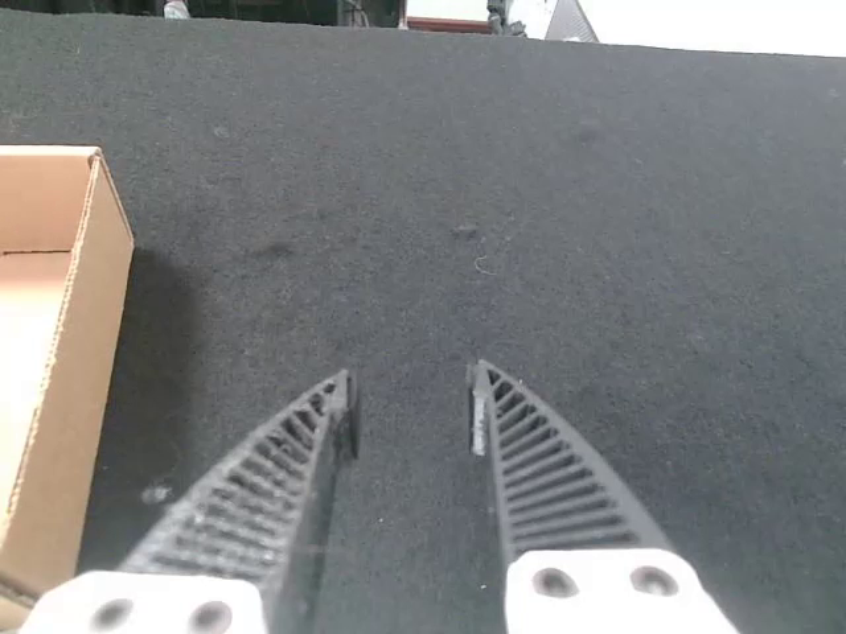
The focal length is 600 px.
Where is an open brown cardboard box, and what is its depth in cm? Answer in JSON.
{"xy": [66, 423], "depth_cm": 17.2}
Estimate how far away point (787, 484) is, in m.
0.214
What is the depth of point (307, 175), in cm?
28.9
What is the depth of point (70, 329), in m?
0.176
